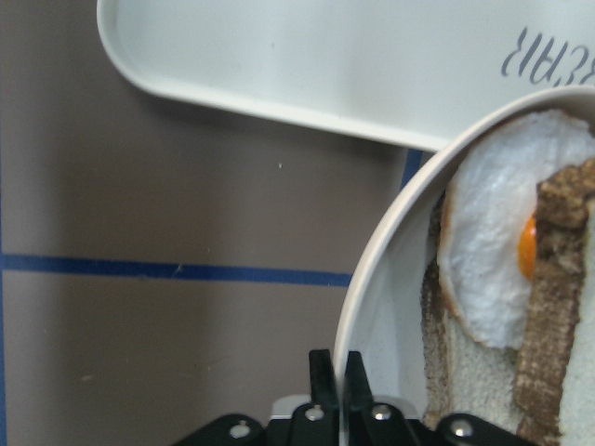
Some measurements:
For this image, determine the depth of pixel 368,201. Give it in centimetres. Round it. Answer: 28 centimeters
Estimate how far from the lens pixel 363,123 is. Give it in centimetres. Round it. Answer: 26 centimeters
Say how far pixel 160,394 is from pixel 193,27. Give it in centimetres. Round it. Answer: 23 centimeters
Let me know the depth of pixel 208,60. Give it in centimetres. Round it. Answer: 23 centimeters
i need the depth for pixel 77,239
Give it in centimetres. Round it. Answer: 25 centimeters
